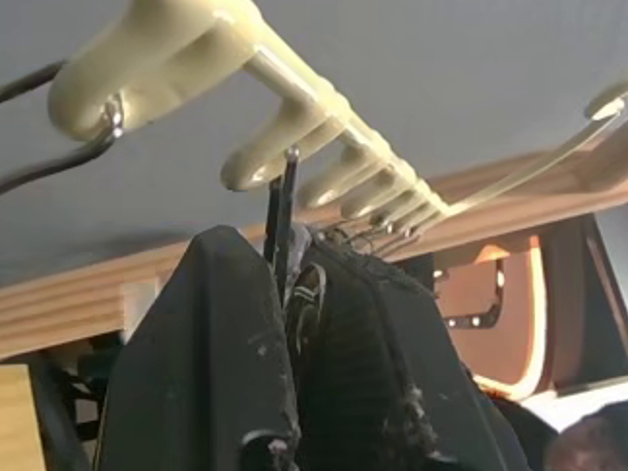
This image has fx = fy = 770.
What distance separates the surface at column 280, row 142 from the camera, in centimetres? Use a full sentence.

The distance from the camera to the surface at column 280, row 142 is 12.8 cm.

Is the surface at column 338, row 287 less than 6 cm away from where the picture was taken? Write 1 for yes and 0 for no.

0

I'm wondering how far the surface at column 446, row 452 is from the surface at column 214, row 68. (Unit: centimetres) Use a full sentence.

A straight line from the surface at column 214, row 68 to the surface at column 446, row 452 would be 5.6 cm long.

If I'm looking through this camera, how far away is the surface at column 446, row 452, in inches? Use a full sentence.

The depth of the surface at column 446, row 452 is 2.5 in.

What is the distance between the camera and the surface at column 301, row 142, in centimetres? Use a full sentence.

Looking through the camera, the surface at column 301, row 142 is about 12.9 cm away.

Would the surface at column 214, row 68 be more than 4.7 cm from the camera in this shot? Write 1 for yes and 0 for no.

1

